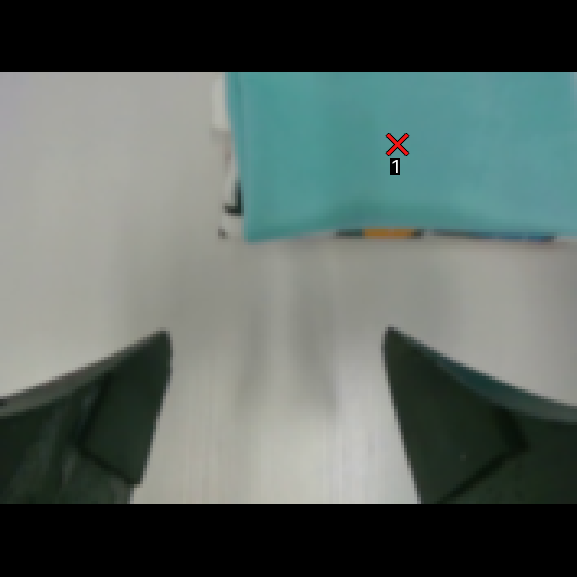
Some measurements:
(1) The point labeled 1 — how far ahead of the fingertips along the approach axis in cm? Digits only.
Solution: 11.2
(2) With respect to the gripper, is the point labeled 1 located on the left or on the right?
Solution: right
